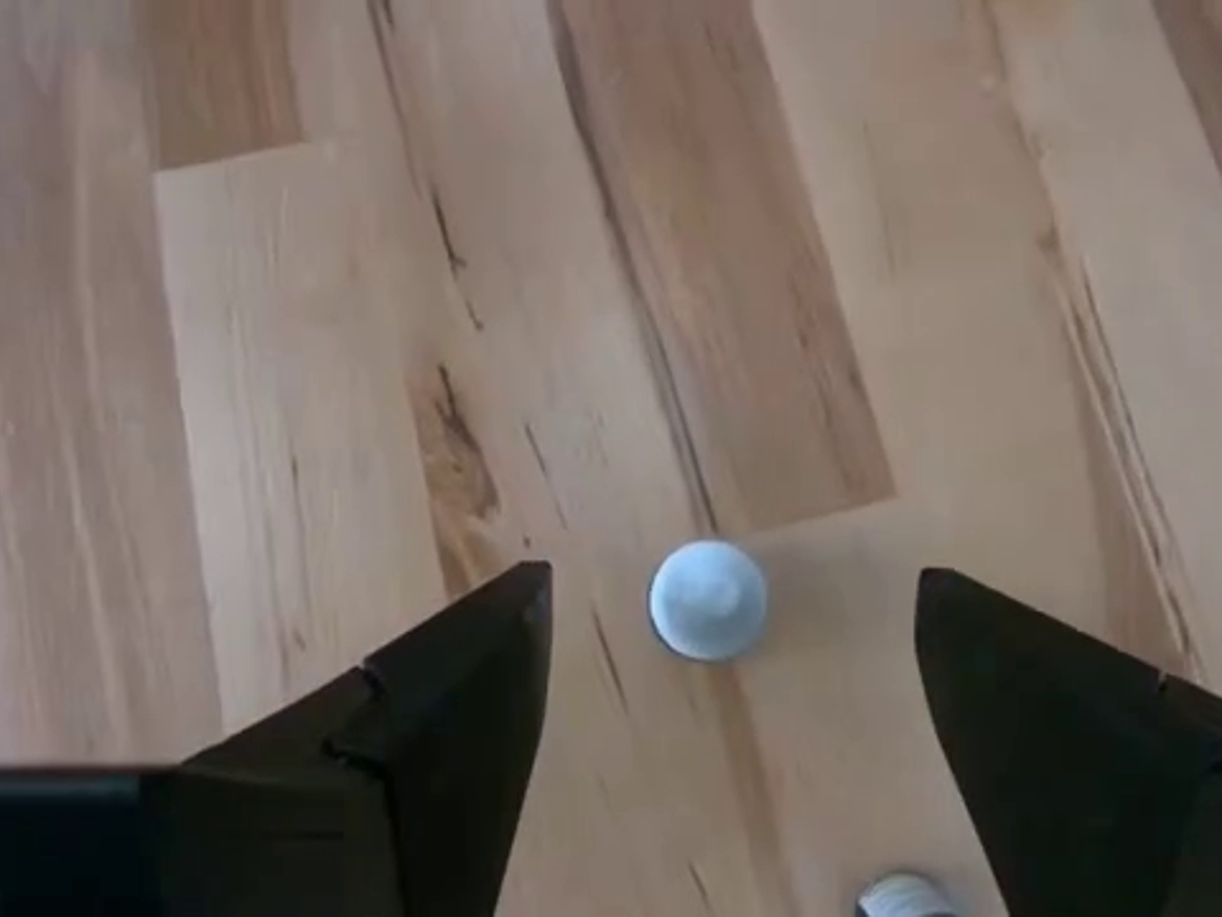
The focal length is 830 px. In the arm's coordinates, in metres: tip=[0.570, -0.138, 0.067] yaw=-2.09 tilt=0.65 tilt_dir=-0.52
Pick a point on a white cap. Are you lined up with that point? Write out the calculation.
White cap: at (706, 597)
Going straight down, the gripper lands at: (747, 616)
Error right in the picture ≈ -0.006 m
Error up in the picture ≈ 0.003 m
Picture right, in the arm's axes = (cos(yaw), sin(yaw)) = (cos(-2.09), sin(-2.09)) = (-0.496, -0.868)
Picture up, in the arm's axes = (-sin(yaw), cos(yaw)) = (0.868, -0.496)
Move = error right * picture right + error up * picture up = -0.006 * (-0.496, -0.868) + 0.003 * (0.868, -0.496) = (0.006, 0.004) m
New position = tip + move = (0.570, -0.138) + (0.006, 0.004) = (0.576, -0.134) m
Distance to move = sqrt(0.006^2 + 0.004^2) = 0.007 m
Lined up (within 0.02 m)? 0.007 < 0.02, so yes
